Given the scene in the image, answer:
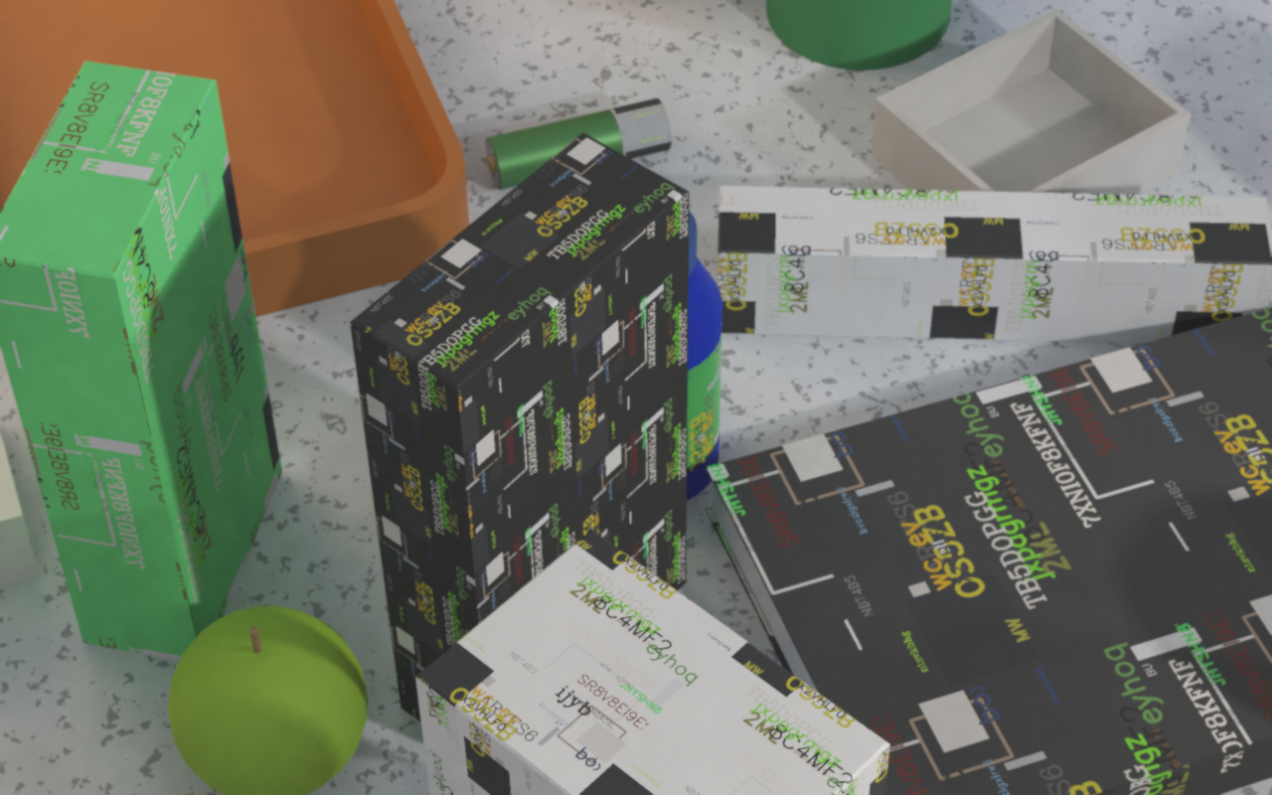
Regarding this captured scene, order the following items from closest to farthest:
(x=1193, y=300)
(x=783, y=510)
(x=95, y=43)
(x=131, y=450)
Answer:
1. (x=131, y=450)
2. (x=783, y=510)
3. (x=1193, y=300)
4. (x=95, y=43)

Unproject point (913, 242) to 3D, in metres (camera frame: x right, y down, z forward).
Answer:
(0.099, -0.055, 0.927)

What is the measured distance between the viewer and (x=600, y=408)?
30.16 inches

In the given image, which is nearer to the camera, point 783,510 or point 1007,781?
point 1007,781

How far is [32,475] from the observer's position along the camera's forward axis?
3.003ft

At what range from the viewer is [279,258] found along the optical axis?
3.113 feet

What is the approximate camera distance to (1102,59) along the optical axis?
1017 mm

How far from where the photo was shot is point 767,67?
1058mm

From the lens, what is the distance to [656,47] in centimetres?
106.7

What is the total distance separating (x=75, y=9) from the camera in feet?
3.549

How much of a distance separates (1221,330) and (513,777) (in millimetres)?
378

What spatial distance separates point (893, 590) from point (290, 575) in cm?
20.5

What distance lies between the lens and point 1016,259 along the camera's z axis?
92.3 centimetres

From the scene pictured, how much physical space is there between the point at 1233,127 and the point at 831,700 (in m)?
0.341

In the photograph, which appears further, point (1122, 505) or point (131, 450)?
point (1122, 505)

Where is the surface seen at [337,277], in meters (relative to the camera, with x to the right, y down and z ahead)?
(-0.111, -0.045, 0.966)

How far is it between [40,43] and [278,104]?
109mm
